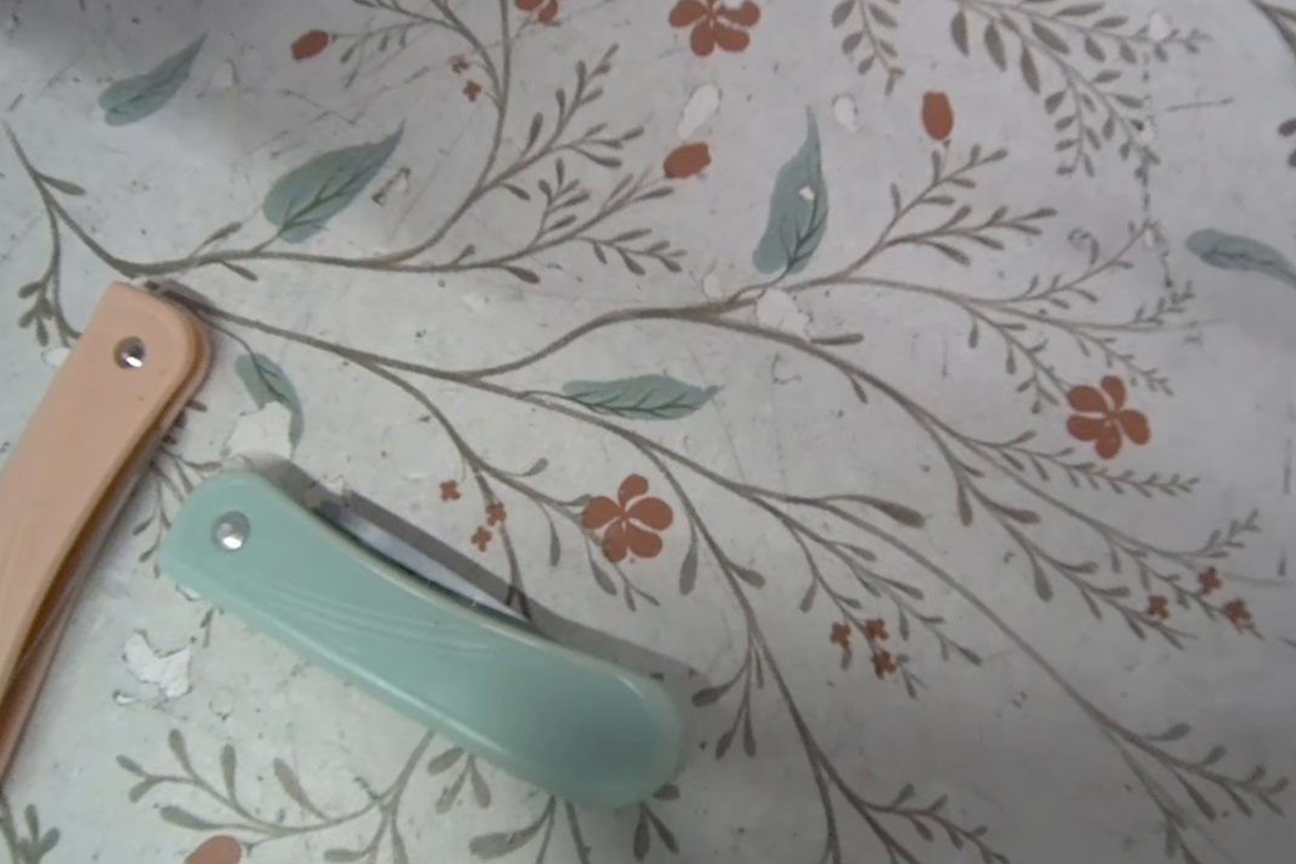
Question: Whats the length of the mint knife located at 426,634
Answer: It's about 9.9 centimetres long.

Question: Distance of the mint knife located at 426,634 from the lens?
Answer: The depth is 14.1 centimetres.

